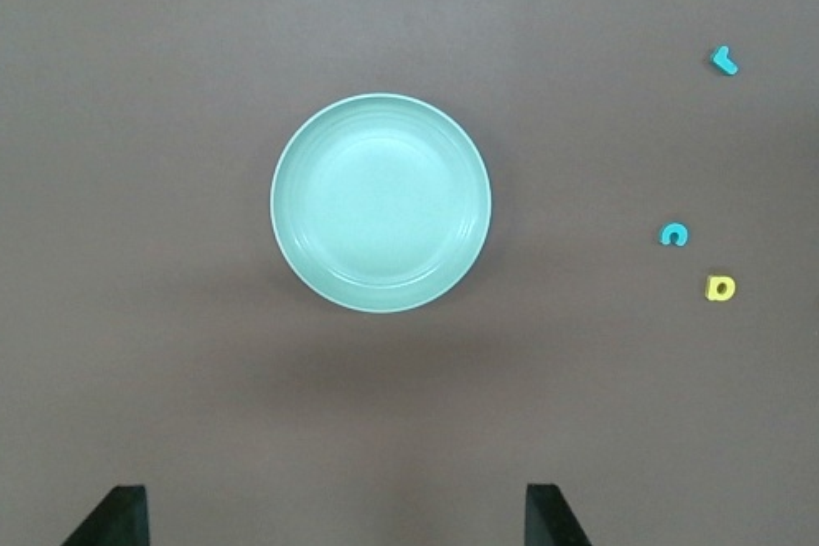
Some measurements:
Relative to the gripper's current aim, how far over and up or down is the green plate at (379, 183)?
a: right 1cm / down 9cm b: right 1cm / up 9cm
b
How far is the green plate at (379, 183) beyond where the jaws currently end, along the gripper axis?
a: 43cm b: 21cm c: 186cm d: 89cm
a
